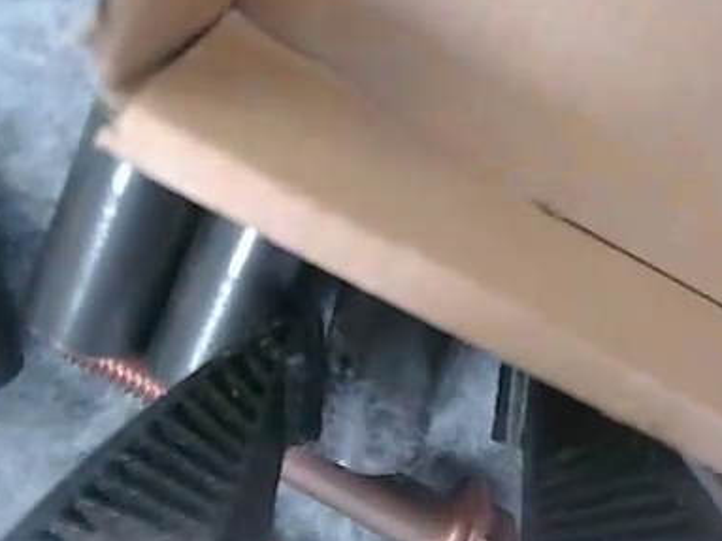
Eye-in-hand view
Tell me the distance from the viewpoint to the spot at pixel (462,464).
About 0.162 m.
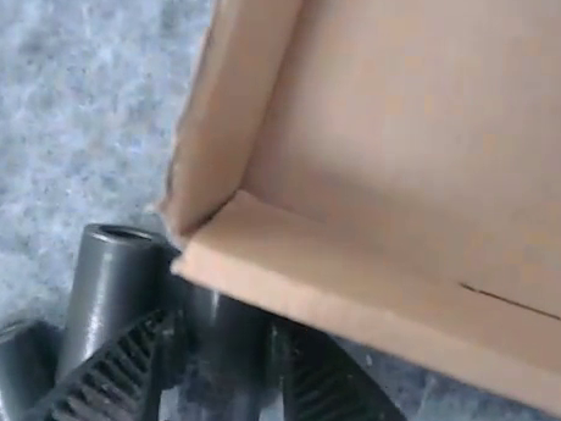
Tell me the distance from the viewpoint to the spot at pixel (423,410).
About 0.130 m.
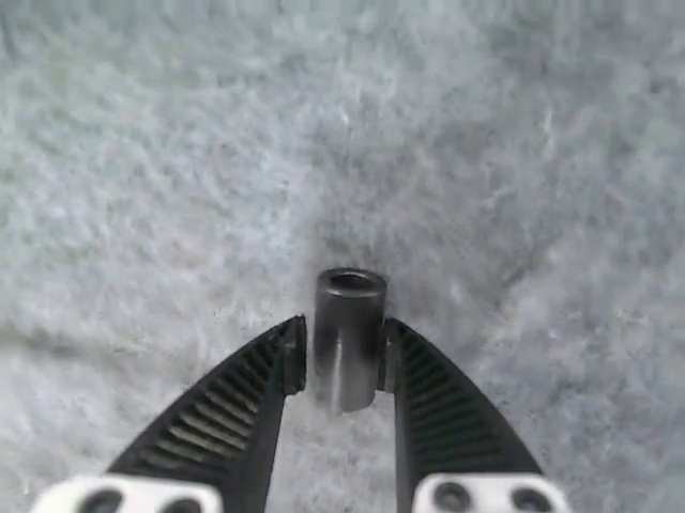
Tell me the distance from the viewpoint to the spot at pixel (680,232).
About 0.127 m.
